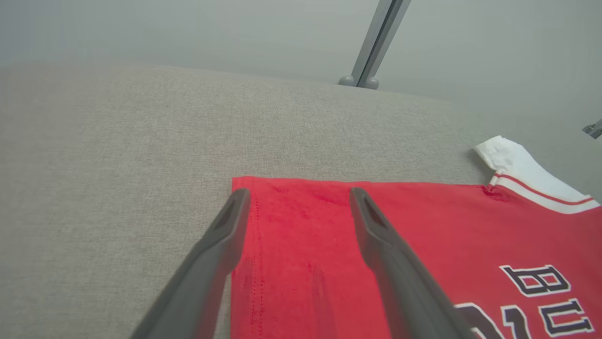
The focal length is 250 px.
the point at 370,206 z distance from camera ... 9.1 cm
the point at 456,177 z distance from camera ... 26.4 cm
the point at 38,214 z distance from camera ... 16.5 cm
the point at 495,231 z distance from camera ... 22.2 cm
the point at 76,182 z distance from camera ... 18.5 cm
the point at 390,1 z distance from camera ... 52.8 cm
